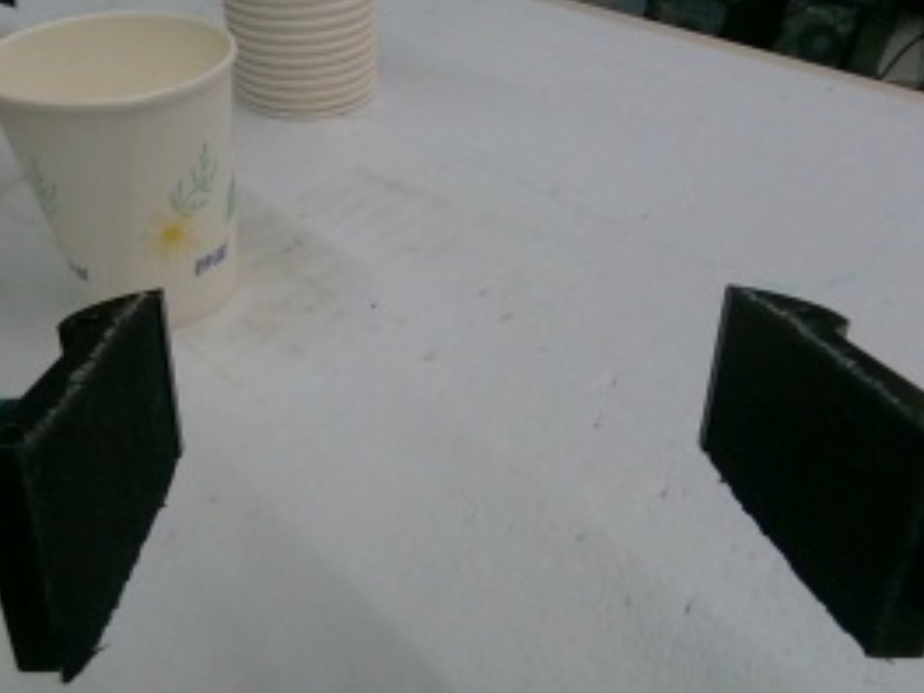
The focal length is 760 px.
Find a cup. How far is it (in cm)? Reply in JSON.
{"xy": [110, 124], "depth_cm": 19.2}
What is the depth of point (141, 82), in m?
0.24
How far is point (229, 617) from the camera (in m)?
0.17
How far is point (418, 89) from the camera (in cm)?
39.0
